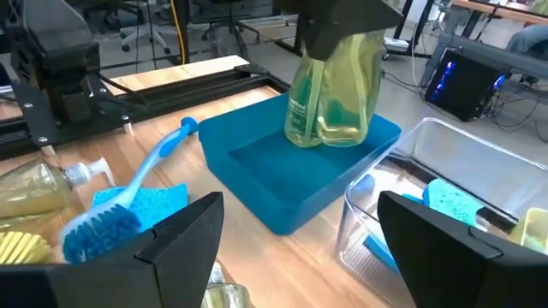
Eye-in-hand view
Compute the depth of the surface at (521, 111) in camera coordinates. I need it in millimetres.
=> roughly 2831 millimetres
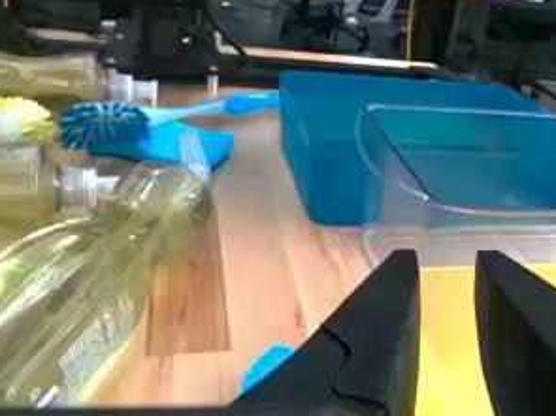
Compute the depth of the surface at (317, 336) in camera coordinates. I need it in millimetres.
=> roughly 74 millimetres
